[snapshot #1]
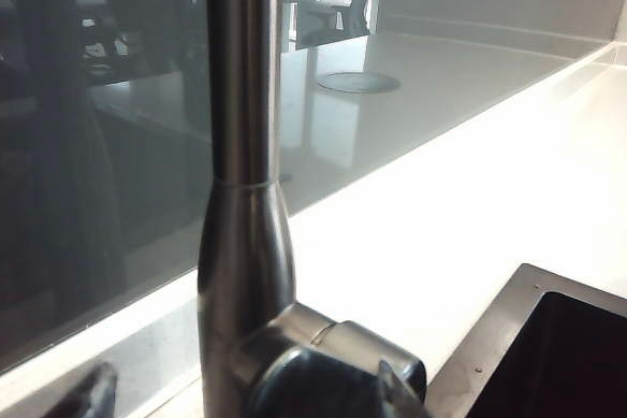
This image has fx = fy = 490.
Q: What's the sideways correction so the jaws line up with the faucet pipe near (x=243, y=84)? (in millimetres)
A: 8 millimetres left.
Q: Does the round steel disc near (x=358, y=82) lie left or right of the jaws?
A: Right.
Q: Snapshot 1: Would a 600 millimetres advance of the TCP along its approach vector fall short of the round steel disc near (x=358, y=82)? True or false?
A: False.
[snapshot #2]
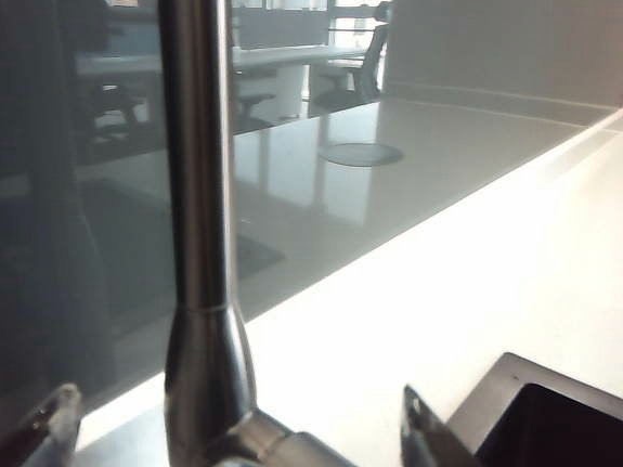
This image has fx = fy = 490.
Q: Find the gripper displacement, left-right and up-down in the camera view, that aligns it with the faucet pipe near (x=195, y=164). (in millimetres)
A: 23 millimetres left and 9 millimetres up.
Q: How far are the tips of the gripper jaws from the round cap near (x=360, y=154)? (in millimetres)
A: 328 millimetres.
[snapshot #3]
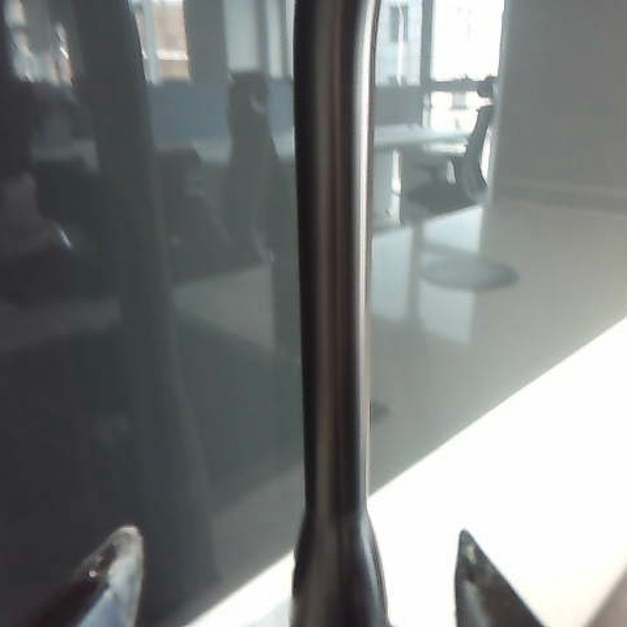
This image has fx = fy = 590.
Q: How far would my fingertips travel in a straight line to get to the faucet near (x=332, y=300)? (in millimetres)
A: 106 millimetres.
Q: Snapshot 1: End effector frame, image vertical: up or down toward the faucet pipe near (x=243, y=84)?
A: Up.
